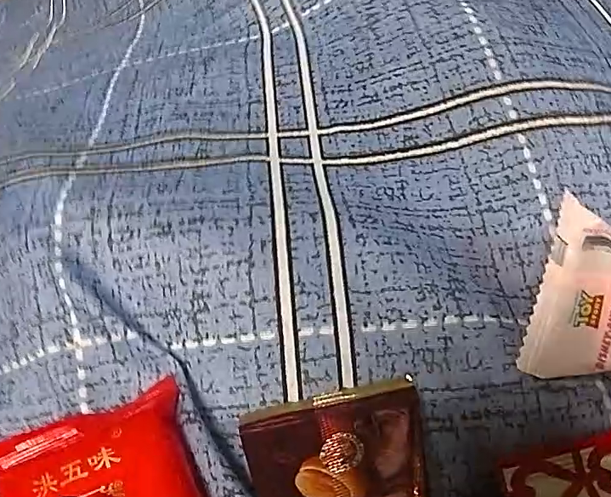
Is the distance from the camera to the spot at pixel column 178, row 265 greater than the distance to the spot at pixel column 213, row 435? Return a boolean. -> True
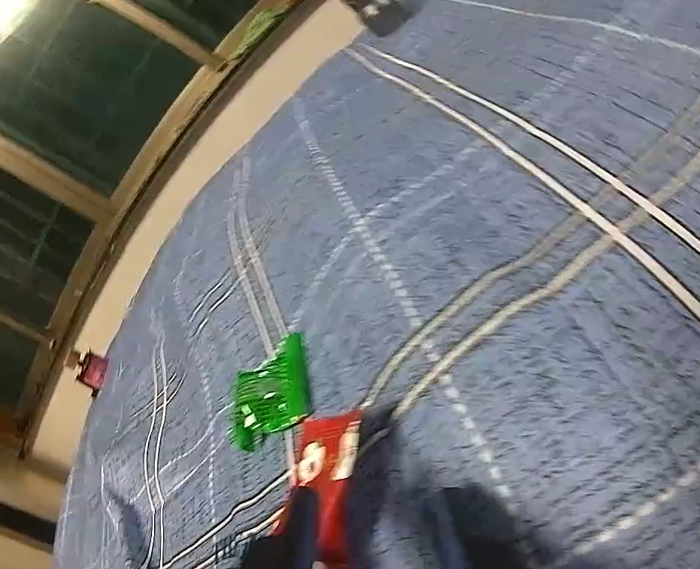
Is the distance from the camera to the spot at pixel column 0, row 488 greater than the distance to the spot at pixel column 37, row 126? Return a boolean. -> True
